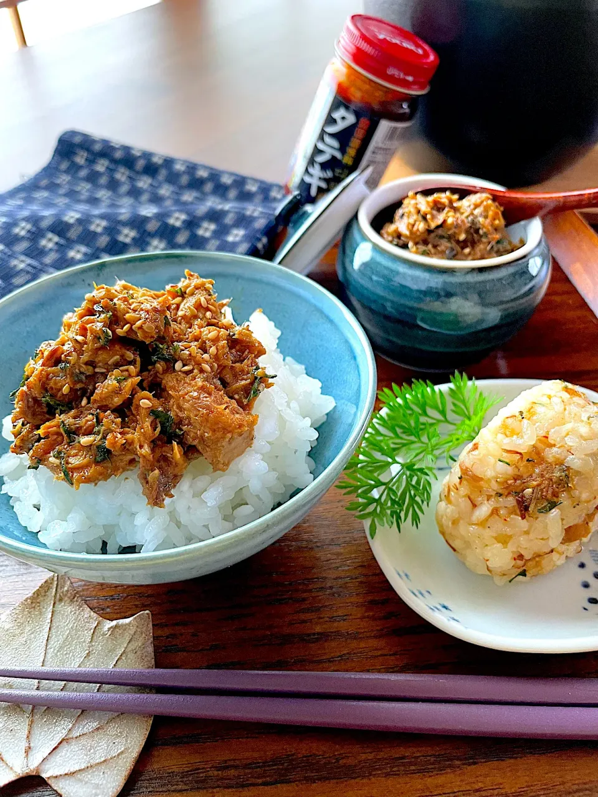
Please work out how wide the small blue glazed ceramic bowl at pixel (437, 287) is. (Unit: millimeters) Number only.
=> 84
Please work out how wide the simmered mackerel miso topping at pixel (140, 388) is. (Unit: millimeters) Number only.
=> 90
Please work out how wide the condiment bottle with red cap at pixel (361, 106) is. (Unit: millimeters) Number only.
=> 44
Please estimate the real-world length of the red bottle cap at pixel (387, 53), taking its longest visible dimension. (Unit: millimeters) Number only.
=> 43
Length of the green feathery herb sprig, in millimeters? Number only.
=> 68
Give me the range from the camera to the green feathery herb sprig. (Unit: millimeters) Number only.
=> 375
